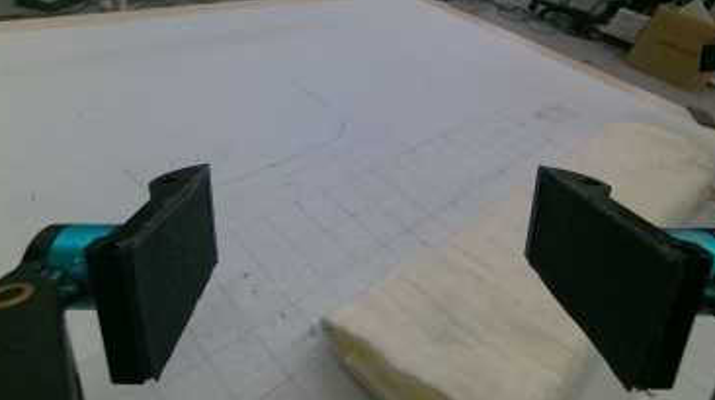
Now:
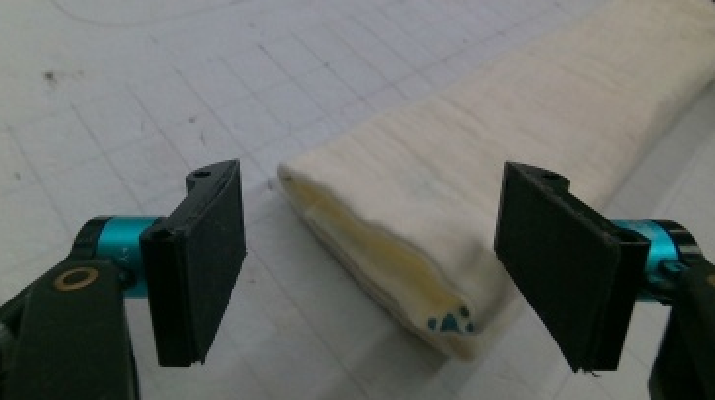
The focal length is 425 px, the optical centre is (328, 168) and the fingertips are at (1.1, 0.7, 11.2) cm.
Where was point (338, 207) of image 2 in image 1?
[374, 357]
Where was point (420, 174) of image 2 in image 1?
[440, 321]
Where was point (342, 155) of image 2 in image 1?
[373, 306]
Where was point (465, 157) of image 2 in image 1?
[477, 302]
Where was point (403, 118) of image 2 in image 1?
[421, 268]
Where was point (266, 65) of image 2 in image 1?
[303, 220]
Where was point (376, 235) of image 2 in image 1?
[407, 383]
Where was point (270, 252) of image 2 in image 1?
[316, 396]
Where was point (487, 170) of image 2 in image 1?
[496, 314]
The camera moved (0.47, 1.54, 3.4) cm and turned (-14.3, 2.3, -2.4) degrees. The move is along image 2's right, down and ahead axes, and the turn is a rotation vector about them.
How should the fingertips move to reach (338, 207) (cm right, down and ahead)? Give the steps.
In image 1: (374, 357)
Lens distortion: small
Corrected for the turn = (374, 357) rotated by (14.3, -2.3, 2.4) degrees = (349, 241)
Shift in y = 241 - 207 = 34 px
Pixels from centre = 241 - 168 = 73 px
Depth = (focal length × move down - pixels from centre × move ahead) / shift = (425 × 1.54 - 73 × 3.4) / 34 = (654.5 - 248.2) / 34 = 406.3 / 34 = 12.0 cm
Right of the camera = (x - centre x) × depth / focal length = (338 - 328) × 12.0 / 425 = 0.3 cm
Down from the camera = (y - centre y) × depth / focal length = (207 - 168) × 12.0 / 425 = 1.1 cm
From the fingertips = (right, down, depth) - fingertips = (0.3, 1.1, 12.0) - (1.1, 0.7, 11.2) = (-0.8, 0.4, 0.8) cm
Would the fingertips close on that exact spot? yes
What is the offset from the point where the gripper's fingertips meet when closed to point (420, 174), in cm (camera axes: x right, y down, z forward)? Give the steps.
In image 1: (440, 321)
Lens distortion: small
Corrected for the turn = (440, 321) rotated by (14.3, -2.3, 2.4) degrees = (412, 212)
Shift in y = 212 - 174 = 38 px
Pixels from centre = 212 - 168 = 44 px
Depth = (focal length × move down - pixels from centre × move ahead) / shift = (425 × 1.54 - 44 × 3.4) / 38 = (654.5 - 149.6) / 38 = 504.9 / 38 = 13.3 cm
Right of the camera = (x - centre x) × depth / focal length = (420 - 328) × 13.3 / 425 = 2.9 cm
Down from the camera = (y - centre y) × depth / focal length = (174 - 168) × 13.3 / 425 = 0.2 cm
From the fingertips = (right, down, depth) - fingertips = (2.9, 0.2, 13.3) - (1.1, 0.7, 11.2) = (1.8, -0.5, 2.1) cm
Would the fingertips close on that exact spot? no
